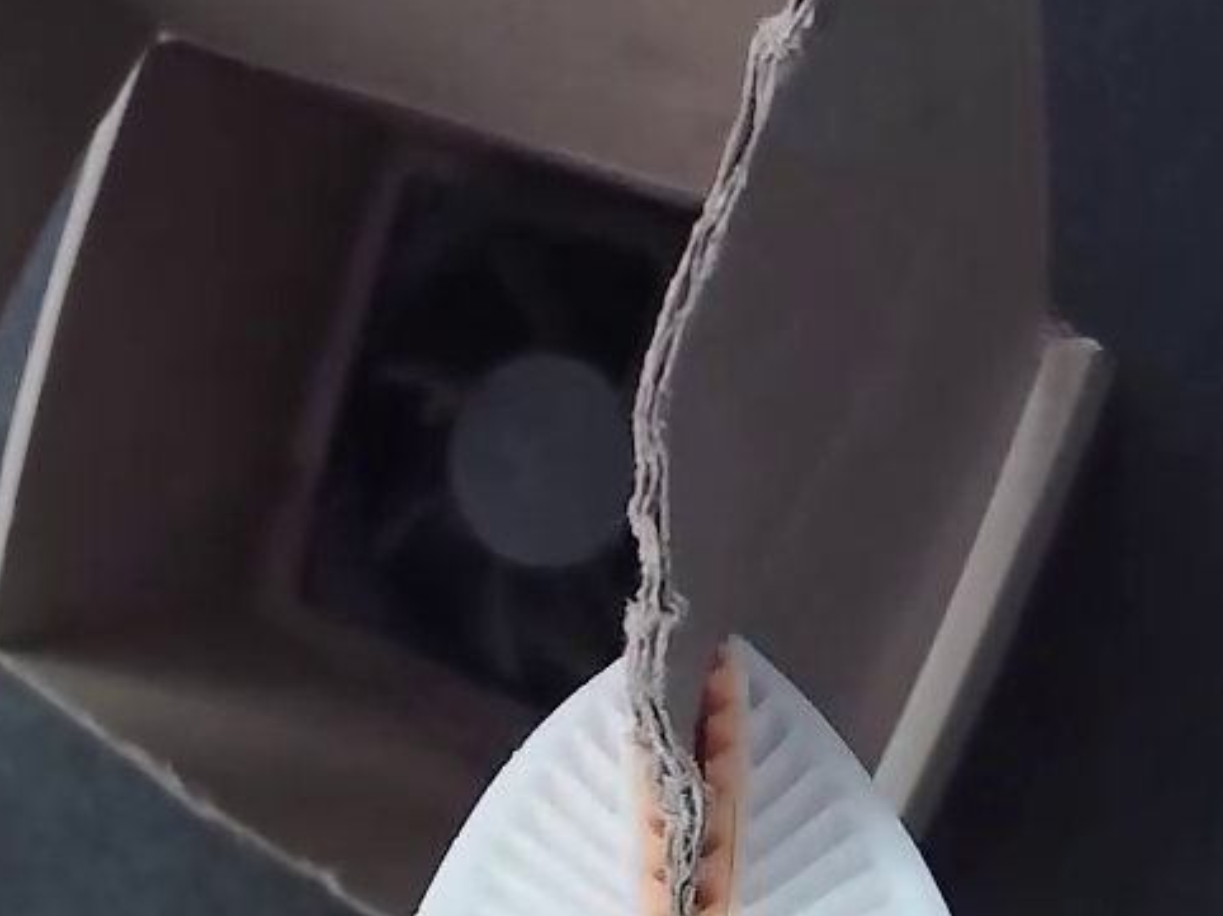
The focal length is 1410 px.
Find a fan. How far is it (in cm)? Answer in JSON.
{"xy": [529, 460], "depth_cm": 28.8}
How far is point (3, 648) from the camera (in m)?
0.250
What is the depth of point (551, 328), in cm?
28.6
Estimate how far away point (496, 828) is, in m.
0.120
